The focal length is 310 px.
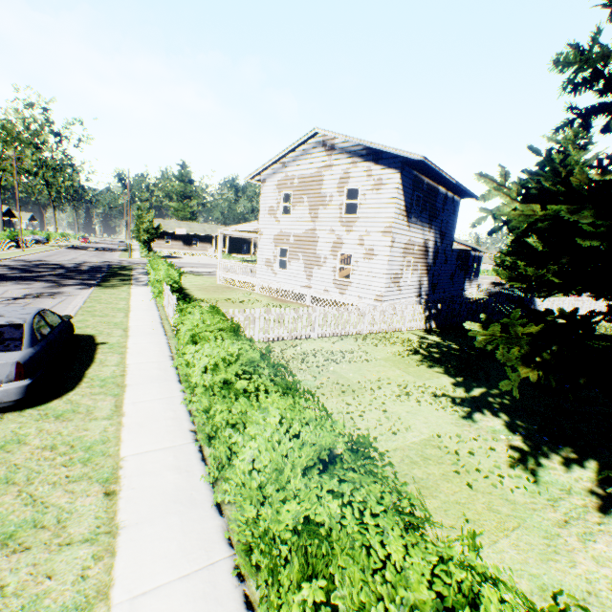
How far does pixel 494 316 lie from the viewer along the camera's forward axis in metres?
18.1

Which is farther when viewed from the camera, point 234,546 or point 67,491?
point 67,491

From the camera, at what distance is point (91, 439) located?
5.12 m

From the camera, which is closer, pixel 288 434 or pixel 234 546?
pixel 288 434

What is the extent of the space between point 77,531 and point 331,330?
988 centimetres

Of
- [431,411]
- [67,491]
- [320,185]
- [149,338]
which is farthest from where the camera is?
[320,185]

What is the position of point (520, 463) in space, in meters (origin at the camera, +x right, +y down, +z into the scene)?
(3.94, 2.88, 5.61)

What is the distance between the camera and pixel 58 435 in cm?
515

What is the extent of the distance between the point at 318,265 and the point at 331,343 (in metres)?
7.85

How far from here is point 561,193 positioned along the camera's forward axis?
5.93m

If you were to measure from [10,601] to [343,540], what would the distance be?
3359 millimetres

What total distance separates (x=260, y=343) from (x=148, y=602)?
328 inches

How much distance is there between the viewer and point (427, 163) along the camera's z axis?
14102 millimetres

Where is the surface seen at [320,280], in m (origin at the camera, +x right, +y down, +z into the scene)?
(0.90, -1.53, 18.52)

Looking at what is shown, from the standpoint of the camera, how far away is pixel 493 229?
6887 millimetres

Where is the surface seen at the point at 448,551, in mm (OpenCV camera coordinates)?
(900, 1555, 1940)

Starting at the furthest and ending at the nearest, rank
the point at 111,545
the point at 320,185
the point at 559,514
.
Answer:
the point at 320,185 → the point at 559,514 → the point at 111,545

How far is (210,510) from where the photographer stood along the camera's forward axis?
3.98 m

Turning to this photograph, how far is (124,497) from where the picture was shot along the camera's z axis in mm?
4059

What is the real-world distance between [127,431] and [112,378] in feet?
8.12

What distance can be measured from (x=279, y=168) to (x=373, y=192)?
24.2ft

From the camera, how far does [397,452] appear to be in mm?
5613
